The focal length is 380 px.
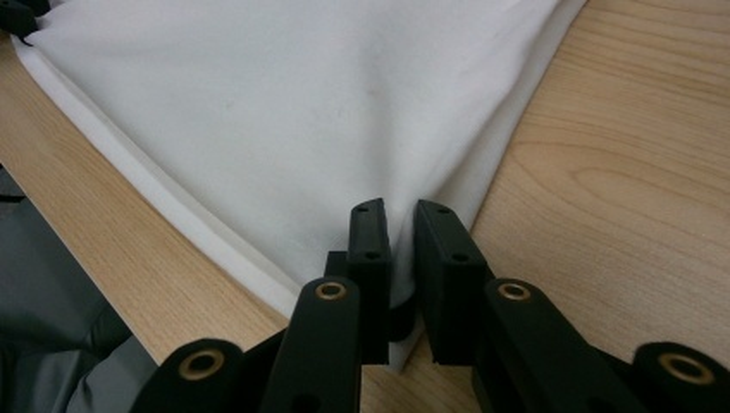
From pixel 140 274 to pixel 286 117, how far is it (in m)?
0.083

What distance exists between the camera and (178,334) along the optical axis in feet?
0.394

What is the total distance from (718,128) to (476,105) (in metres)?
0.074

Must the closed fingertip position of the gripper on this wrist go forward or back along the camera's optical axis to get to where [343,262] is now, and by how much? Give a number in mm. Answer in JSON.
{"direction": "back", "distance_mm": 25}

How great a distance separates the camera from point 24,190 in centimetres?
17.8

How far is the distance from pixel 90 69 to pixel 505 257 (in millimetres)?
247

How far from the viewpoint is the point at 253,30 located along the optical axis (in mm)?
192

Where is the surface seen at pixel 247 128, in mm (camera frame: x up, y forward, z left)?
(34, 162, 51)

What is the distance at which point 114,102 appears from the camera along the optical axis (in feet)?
0.645

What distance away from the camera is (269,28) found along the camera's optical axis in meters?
0.189

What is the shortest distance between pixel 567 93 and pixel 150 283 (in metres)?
0.165

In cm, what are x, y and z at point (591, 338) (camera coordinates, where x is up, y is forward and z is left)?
(-3.3, 9.4, -5.7)

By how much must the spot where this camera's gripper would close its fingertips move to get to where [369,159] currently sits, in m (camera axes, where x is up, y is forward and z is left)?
(0.022, 0.014, 0.007)

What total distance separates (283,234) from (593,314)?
8.9cm

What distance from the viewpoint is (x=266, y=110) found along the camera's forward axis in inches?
6.46

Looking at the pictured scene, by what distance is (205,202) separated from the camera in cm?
14.1

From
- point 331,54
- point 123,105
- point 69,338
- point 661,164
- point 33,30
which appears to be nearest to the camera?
point 661,164

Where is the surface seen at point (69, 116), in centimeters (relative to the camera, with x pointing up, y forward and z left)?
(4.8, 19.8, 15.7)

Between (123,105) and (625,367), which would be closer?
(625,367)

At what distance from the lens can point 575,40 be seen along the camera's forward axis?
0.146m

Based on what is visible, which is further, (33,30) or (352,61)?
(33,30)

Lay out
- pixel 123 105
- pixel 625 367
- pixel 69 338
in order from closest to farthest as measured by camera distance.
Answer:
pixel 625 367, pixel 123 105, pixel 69 338

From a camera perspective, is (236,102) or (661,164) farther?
(236,102)

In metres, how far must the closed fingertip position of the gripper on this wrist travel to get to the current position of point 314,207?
0.027

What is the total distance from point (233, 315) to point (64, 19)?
26.2 cm

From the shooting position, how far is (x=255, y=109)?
167 millimetres

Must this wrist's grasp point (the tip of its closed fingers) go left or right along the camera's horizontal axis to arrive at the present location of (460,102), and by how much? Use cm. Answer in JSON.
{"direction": "right", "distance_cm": 2.4}
